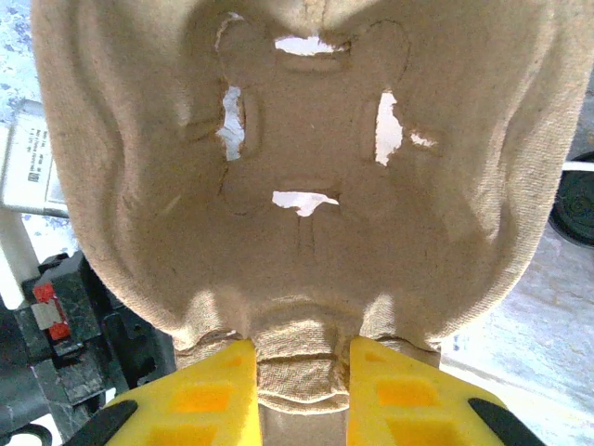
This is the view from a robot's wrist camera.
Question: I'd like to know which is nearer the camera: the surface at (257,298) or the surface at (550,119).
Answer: The surface at (550,119), by the look of it.

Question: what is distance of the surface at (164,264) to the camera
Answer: Somewhere near 90mm.

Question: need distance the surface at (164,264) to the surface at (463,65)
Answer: I get 83mm.

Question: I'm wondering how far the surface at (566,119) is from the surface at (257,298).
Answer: The distance is about 76mm.

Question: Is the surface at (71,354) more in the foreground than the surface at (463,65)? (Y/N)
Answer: N

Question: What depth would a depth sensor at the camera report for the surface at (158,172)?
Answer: The depth is 86mm.

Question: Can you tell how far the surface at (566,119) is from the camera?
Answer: Estimated at 67mm.

